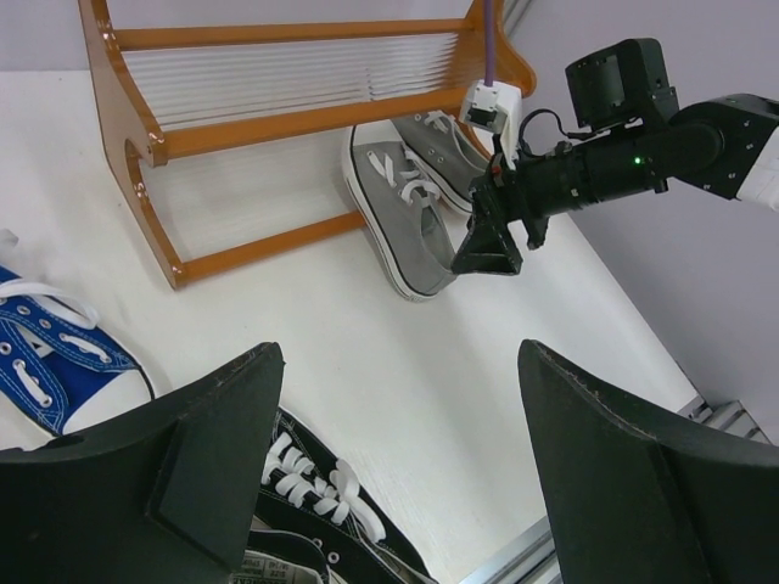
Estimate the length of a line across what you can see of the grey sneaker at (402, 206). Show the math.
True size ≈ 10.0 cm
Endpoints: (367, 223), (439, 190)
Size in the image = √((439 - 367)² + (223 - 190)²) = 79 px
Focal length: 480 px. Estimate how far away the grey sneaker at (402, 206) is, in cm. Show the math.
Depth = focal length × true size / size in the image = 480 × 10.0 / 79 = 60.8 cm
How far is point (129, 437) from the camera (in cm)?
7.5
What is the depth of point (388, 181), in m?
0.575
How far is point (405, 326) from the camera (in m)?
0.563
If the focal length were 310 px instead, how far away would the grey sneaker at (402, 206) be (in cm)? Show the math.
Depth = focal length × true size / size in the image = 310 × 10.0 / 79 = 39.2 cm
